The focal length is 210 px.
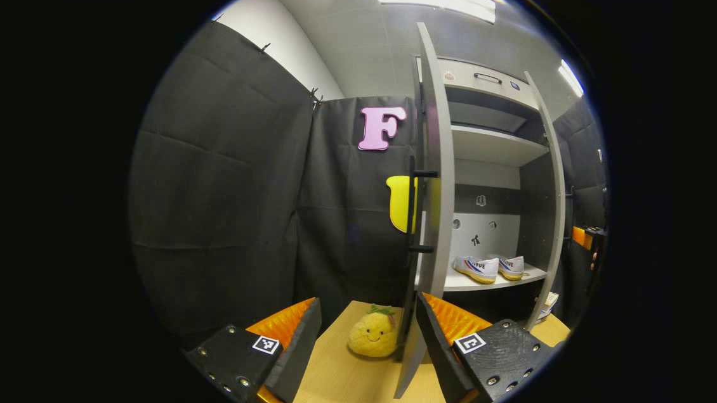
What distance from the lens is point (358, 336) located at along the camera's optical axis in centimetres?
51.9

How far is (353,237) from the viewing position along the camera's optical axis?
118.1 cm

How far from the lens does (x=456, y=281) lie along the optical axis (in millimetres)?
492

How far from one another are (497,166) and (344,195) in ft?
2.85

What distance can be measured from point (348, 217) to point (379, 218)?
0.598 feet

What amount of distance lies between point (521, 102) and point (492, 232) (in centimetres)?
58.5

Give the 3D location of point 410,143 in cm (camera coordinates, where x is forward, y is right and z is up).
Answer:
(118.8, 32.3, 41.3)

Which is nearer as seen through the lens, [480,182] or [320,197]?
[480,182]

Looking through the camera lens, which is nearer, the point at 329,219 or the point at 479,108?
the point at 479,108

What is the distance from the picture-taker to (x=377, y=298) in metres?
1.10

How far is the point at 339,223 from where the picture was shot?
120.7cm

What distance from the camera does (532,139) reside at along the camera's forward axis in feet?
1.67

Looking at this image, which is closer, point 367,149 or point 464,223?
point 464,223

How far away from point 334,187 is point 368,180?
0.725 ft

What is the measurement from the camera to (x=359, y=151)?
1.26 metres

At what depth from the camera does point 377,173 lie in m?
1.21

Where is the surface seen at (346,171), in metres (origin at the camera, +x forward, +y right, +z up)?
(1.262, -0.075, 0.216)
